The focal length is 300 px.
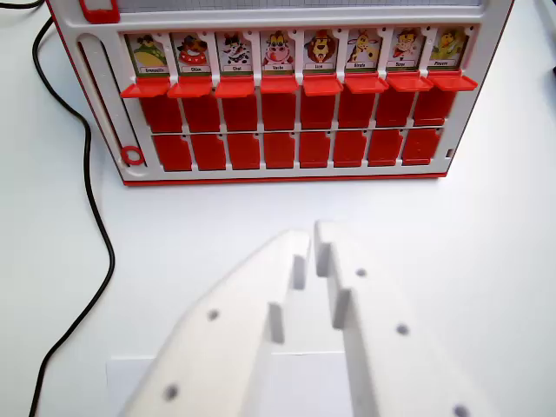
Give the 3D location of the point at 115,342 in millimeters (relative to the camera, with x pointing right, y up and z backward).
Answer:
(-136, -122, -252)

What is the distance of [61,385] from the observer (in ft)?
0.787

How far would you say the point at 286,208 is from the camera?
28.6 centimetres

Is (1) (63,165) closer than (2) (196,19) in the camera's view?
No

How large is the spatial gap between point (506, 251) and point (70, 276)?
393 millimetres

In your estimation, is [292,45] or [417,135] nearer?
[292,45]

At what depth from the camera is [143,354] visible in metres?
0.247

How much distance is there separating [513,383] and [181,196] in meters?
0.324

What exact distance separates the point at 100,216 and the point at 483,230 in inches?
13.99

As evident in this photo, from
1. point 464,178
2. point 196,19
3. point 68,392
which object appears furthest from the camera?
point 464,178

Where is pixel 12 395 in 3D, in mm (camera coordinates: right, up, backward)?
(-216, -161, -235)

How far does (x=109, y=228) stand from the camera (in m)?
0.283

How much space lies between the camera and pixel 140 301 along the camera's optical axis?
10.32 inches

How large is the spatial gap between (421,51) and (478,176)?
0.143 meters

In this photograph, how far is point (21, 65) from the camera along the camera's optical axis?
0.338 meters

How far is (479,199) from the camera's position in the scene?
11.28 inches

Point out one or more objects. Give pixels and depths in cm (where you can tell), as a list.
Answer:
- board [287,95]: 23.4 cm
- black cable [87,173]
- tabletop [486,261]: 27.0 cm

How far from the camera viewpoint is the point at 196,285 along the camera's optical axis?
26.7 centimetres
